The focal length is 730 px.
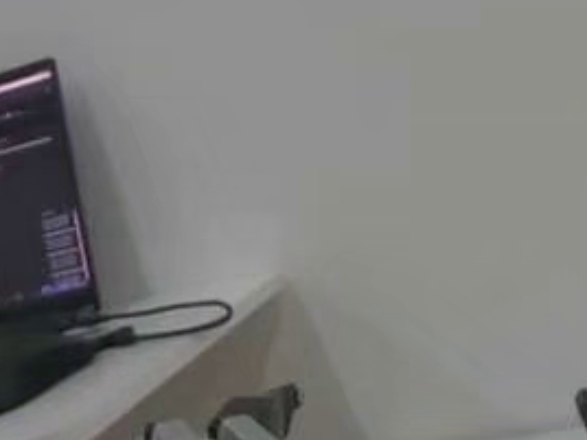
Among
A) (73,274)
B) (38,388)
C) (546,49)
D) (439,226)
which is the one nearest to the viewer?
(38,388)

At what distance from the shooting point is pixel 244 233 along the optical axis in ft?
2.42

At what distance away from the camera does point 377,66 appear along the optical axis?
26.41 inches

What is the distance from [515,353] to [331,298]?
0.18 m

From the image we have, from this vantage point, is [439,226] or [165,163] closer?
[439,226]

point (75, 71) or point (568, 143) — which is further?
point (75, 71)

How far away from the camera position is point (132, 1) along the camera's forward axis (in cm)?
75.5

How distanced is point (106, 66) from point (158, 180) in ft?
0.42

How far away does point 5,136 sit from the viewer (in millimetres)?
791

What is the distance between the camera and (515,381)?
651 mm

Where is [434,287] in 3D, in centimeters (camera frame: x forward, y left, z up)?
(67.1, -13.5, -6.4)

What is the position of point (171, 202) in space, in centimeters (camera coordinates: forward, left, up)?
(76.2, 11.8, 1.7)

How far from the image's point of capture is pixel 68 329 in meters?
0.66

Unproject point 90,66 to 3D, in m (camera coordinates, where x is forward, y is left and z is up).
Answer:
(0.780, 0.201, 0.156)

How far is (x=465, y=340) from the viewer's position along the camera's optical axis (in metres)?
0.67

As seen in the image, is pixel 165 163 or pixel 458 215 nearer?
pixel 458 215

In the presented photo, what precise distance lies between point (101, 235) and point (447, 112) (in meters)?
0.38

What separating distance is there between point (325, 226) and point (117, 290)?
241 millimetres

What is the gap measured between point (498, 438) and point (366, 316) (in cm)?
17.1

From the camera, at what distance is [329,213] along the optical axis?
702 mm

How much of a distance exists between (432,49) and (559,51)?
0.374ft

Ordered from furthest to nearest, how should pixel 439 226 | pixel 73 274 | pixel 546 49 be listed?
1. pixel 73 274
2. pixel 439 226
3. pixel 546 49

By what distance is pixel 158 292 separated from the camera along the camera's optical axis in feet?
2.55
